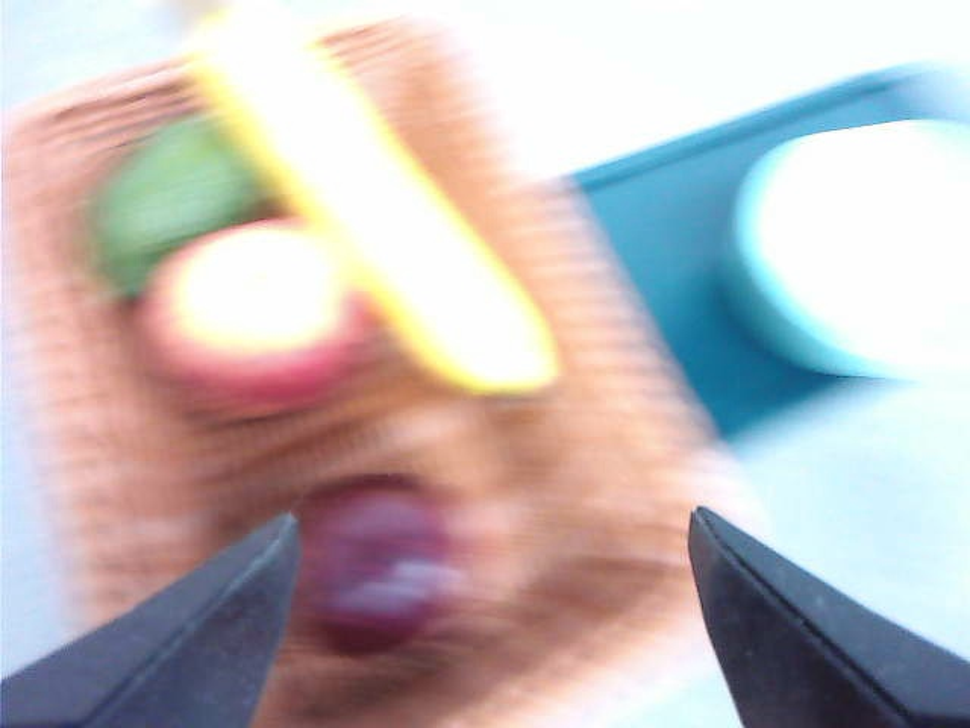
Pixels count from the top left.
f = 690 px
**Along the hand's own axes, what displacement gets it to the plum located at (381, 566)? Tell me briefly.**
Should be 37 mm left, 64 mm down and 76 mm forward.

